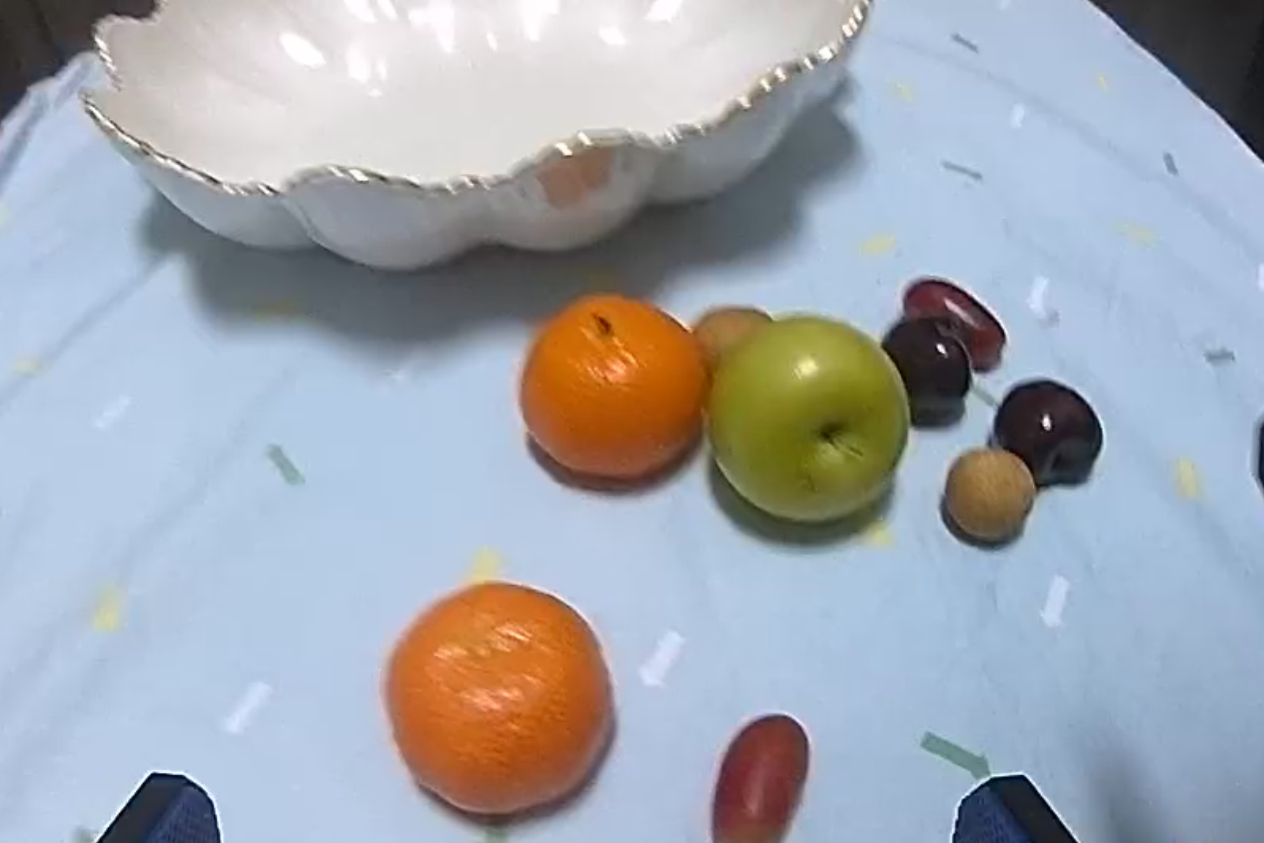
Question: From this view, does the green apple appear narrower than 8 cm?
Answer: yes

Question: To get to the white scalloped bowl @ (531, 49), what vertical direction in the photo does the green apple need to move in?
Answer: up

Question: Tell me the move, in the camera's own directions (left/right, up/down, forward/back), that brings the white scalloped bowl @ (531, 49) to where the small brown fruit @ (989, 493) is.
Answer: right: 12.0 cm, then down: 19.5 cm, then back: 16.6 cm

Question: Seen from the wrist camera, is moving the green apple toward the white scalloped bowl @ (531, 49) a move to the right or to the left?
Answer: left

